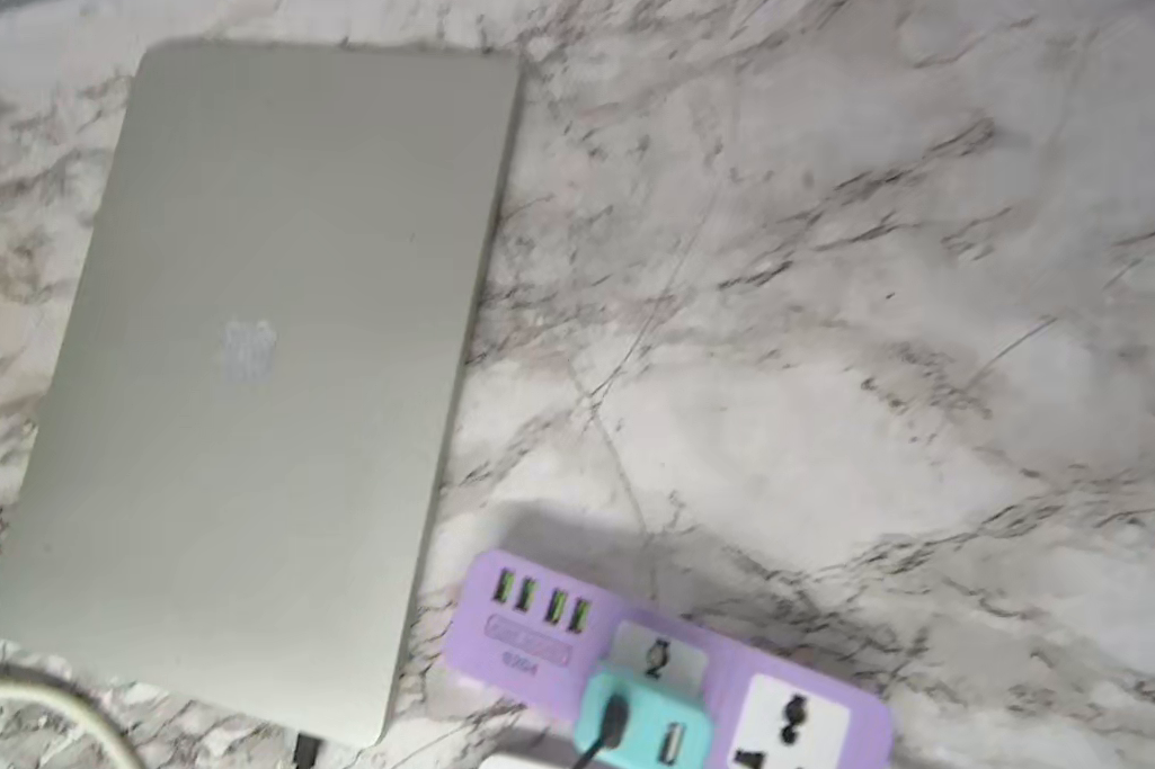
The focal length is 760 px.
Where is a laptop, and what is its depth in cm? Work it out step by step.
Position in the image: (245, 416)
Opposite edges: (181, 693), (319, 48)
Span in pixels = sqrt((319 - 181)^2 + (693 - 48)^2) = 660 px
Actual span ≈ 30.3 cm
Depth = focal length * actual span / span in pixels = 760 * 30.3 / 660 = 34.9 cm
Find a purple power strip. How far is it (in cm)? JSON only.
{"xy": [538, 627], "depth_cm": 29.3}
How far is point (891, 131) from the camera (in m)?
0.33
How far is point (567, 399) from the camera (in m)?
0.34
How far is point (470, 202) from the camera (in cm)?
35.5
